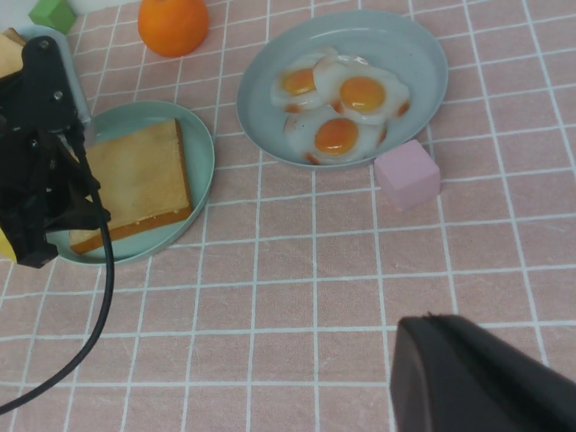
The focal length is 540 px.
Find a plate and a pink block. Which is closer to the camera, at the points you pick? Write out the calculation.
Plate: pixel (376, 35), depth ≈ 53.2 cm
Pink block: pixel (405, 167), depth ≈ 40.9 cm
Comparison: 40.9 < 53.2
Answer: pink block
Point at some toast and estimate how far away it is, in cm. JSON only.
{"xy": [136, 162], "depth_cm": 50.8}
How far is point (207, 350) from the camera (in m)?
0.419
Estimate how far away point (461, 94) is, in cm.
46.8
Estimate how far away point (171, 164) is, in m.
0.497
